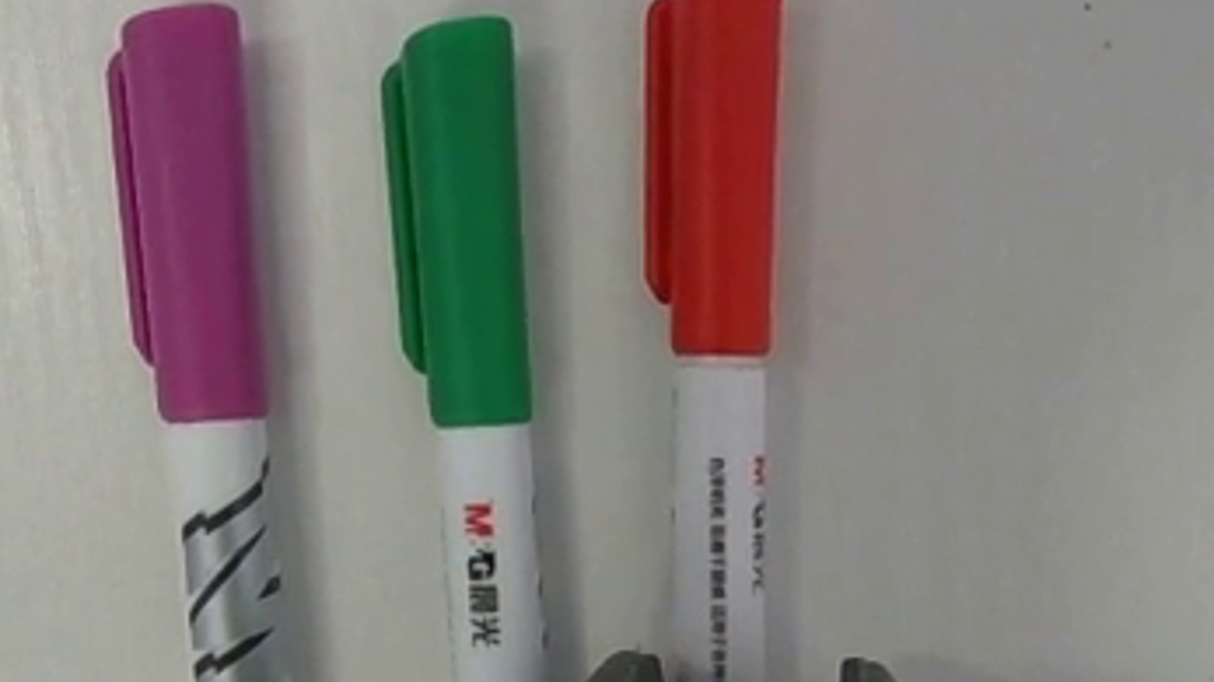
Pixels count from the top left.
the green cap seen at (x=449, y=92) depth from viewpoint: 5 inches
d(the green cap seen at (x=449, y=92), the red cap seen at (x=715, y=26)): 1 inch
